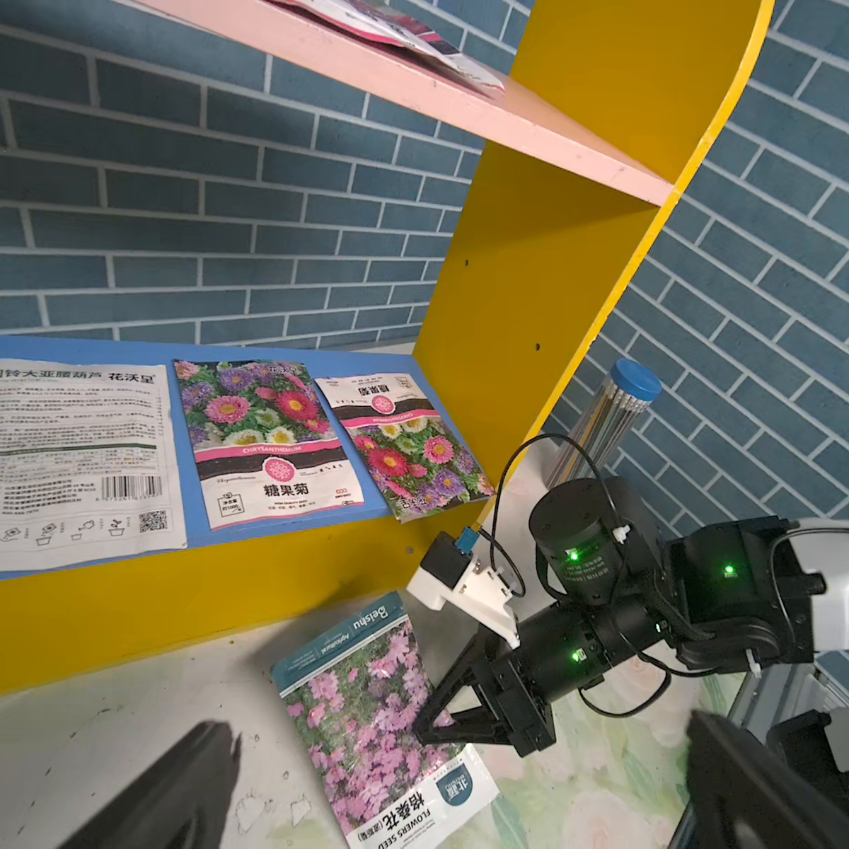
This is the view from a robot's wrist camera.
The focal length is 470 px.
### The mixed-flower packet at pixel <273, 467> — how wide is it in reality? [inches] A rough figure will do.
4 in

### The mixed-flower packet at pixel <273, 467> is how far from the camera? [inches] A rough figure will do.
15 in

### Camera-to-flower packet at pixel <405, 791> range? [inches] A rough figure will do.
14 in

